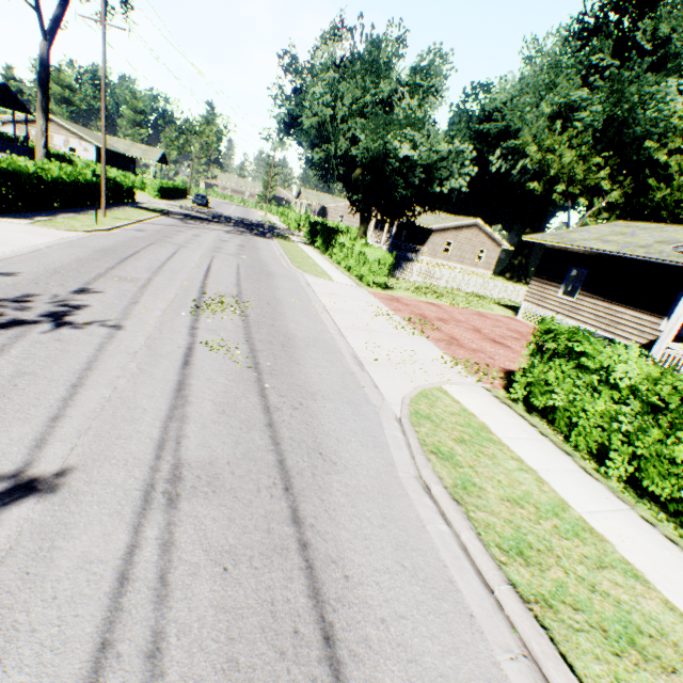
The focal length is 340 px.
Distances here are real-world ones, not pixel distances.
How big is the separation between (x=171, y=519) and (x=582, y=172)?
53.7m

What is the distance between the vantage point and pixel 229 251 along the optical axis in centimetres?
1903

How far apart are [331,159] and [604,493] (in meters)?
19.6

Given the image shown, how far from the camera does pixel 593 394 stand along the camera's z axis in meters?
6.46

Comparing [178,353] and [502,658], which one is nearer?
[502,658]

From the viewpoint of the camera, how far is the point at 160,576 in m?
2.91

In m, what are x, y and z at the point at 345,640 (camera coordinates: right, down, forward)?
(0.03, 2.45, 2.80)

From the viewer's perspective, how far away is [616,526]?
476 cm

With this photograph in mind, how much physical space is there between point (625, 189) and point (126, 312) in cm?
5142

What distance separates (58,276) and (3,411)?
632 cm

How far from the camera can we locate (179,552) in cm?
314

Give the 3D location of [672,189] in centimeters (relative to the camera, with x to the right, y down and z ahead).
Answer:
(3085, -1416, 3180)

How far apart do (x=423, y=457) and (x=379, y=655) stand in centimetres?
273

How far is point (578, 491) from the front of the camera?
5.33 metres

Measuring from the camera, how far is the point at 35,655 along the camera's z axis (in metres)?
2.29

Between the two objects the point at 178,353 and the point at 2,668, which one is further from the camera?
the point at 178,353

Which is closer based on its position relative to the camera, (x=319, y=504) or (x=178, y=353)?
(x=319, y=504)

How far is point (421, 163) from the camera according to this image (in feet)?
67.0

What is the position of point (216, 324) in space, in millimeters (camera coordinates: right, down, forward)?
(-3095, -408, 8430)

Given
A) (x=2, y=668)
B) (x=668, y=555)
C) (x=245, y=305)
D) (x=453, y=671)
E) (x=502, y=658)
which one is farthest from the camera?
(x=245, y=305)

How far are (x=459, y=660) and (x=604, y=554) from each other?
2.62 meters

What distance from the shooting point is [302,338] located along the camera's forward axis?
8891 mm

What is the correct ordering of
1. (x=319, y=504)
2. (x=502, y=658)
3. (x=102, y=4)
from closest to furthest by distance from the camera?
(x=502, y=658) → (x=319, y=504) → (x=102, y=4)
